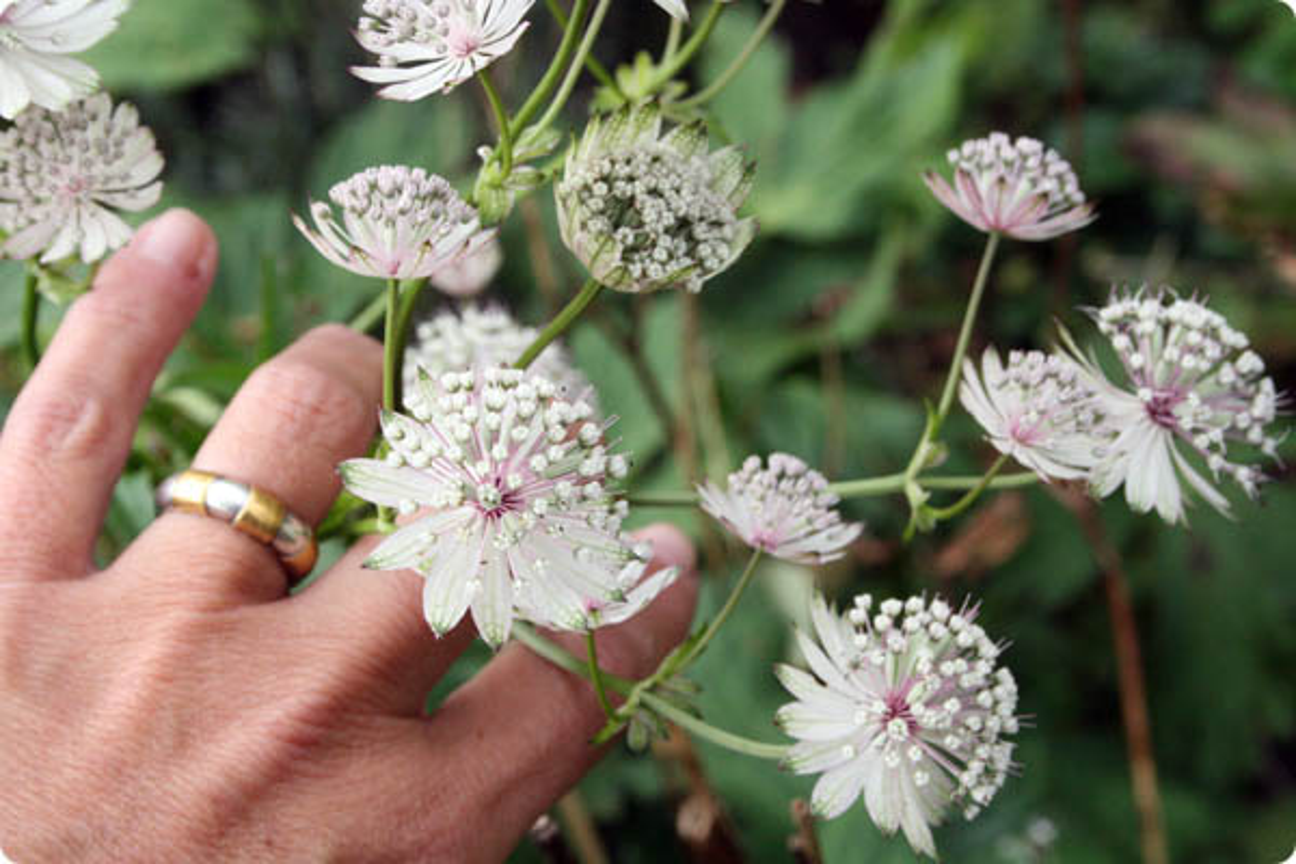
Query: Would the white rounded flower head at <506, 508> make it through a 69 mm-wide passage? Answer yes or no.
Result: Yes
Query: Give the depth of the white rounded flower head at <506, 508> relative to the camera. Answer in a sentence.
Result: The camera is separated from the white rounded flower head at <506, 508> by 185 mm.
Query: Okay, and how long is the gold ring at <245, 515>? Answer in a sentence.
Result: The longest side of the gold ring at <245, 515> is approximately 21 mm.
